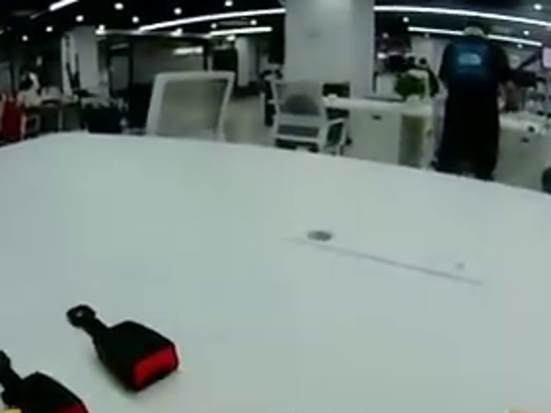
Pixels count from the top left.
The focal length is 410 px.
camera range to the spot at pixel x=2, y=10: 5.3 m
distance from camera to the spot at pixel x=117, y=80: 6.1 m
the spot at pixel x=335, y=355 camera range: 0.4 m
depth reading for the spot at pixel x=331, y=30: 5.1 m
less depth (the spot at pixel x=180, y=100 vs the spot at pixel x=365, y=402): the spot at pixel x=365, y=402
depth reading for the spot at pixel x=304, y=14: 5.2 m
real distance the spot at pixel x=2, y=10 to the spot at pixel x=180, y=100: 6.2 m
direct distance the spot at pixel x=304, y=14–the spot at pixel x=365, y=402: 5.6 m
